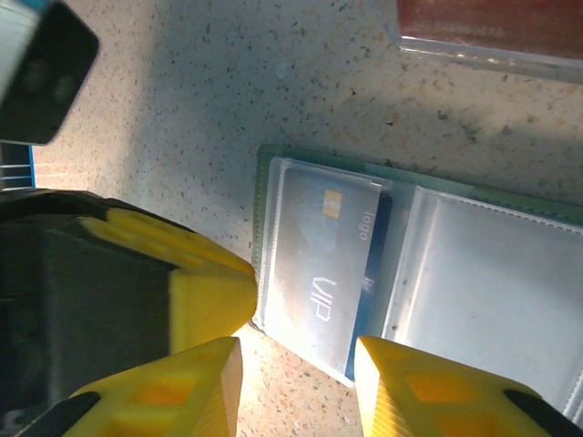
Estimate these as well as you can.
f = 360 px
Query: Please report the distance between the fingertips and the red credit card at (529, 26).
(A) 191 mm
(B) 58 mm
(C) 32 mm
(D) 105 mm
Result: (D) 105 mm
